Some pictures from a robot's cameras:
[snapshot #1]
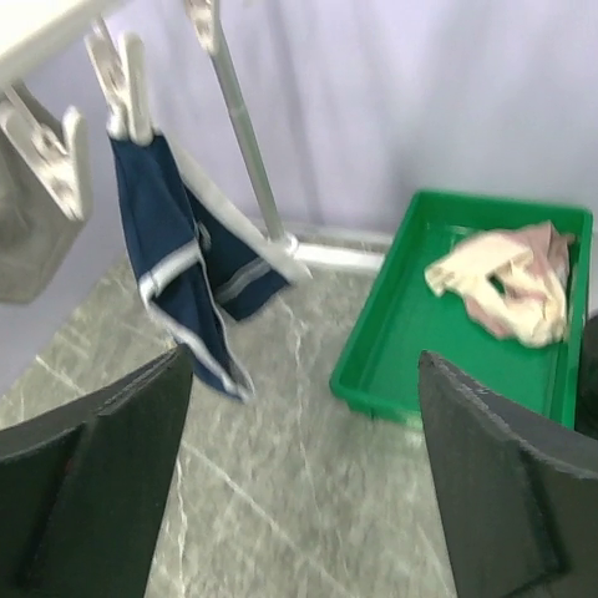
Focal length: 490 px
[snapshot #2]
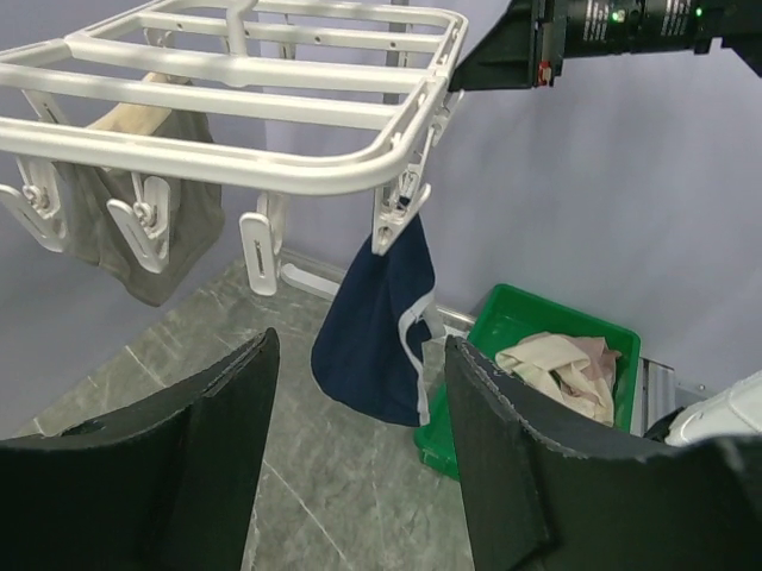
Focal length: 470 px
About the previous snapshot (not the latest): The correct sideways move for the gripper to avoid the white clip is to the right.
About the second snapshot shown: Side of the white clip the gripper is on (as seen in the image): right
